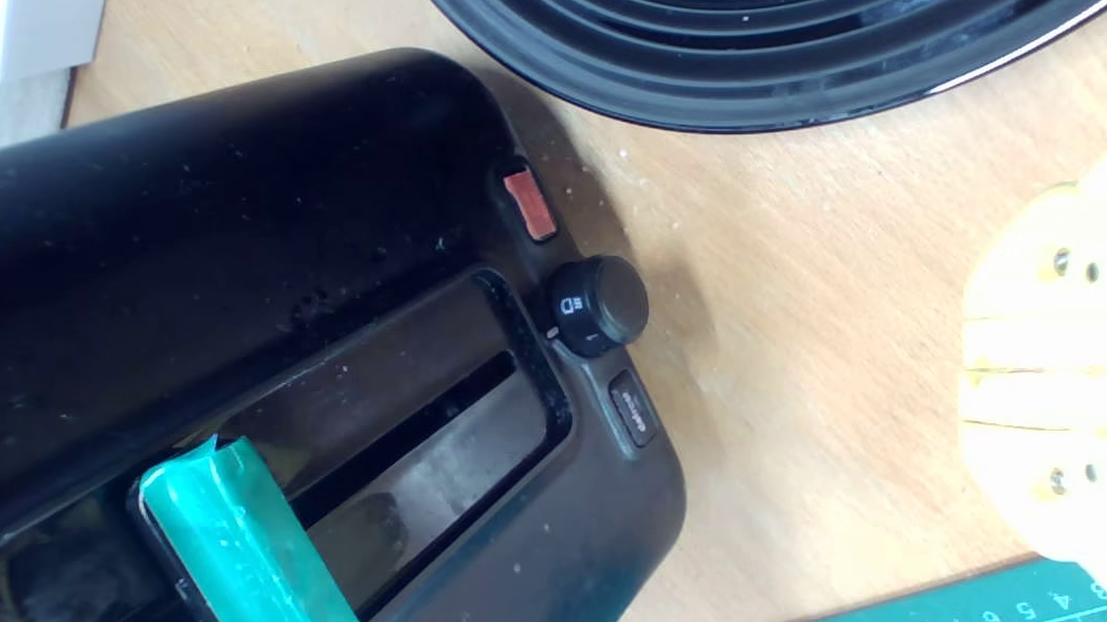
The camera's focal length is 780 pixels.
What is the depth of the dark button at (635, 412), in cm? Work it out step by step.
Physical span ~ 3.0 cm
Endpoints: (618, 376), (649, 440)
Span in pixels = sqrt((649 - 618)**2 + (440 - 376)**2) = 71 px
Depth = focal length * physical span / span in pixels = 780 * 3.0 / 71 = 33.0 cm
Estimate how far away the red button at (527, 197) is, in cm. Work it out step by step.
Physical span ~ 2.8 cm
Endpoints: (515, 173), (548, 238)
Span in pixels = sqrt((548 - 515)**2 + (238 - 173)**2) = 73 px
Depth = focal length * physical span / span in pixels = 780 * 2.8 / 73 = 29.9 cm
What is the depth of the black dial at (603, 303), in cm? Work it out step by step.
Physical span ~ 3.9 cm
Endpoints: (554, 318), (646, 291)
Span in pixels = sqrt((646 - 554)**2 + (318 - 291)**2) = 96 px
Depth = focal length * physical span / span in pixels = 780 * 3.9 / 96 = 31.7 cm
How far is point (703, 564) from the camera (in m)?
0.414
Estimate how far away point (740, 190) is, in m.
0.308
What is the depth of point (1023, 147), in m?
0.252
